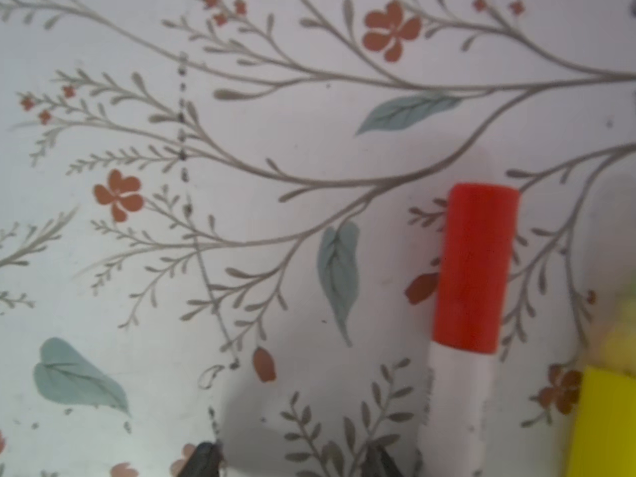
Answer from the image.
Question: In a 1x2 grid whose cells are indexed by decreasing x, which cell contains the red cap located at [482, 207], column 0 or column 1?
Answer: column 0

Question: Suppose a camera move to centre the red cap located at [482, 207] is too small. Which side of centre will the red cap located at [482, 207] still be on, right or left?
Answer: right

